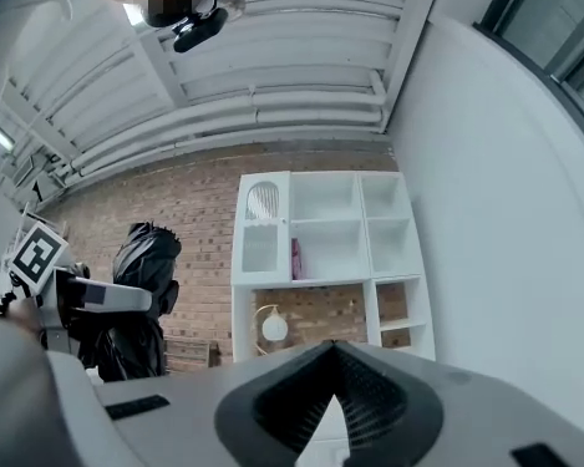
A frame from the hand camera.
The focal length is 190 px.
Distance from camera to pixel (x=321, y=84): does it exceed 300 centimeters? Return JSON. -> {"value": false}
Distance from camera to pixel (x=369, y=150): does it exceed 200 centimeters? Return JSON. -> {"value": false}
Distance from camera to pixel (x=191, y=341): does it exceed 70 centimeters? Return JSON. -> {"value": true}
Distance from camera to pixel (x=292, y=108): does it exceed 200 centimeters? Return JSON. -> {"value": false}
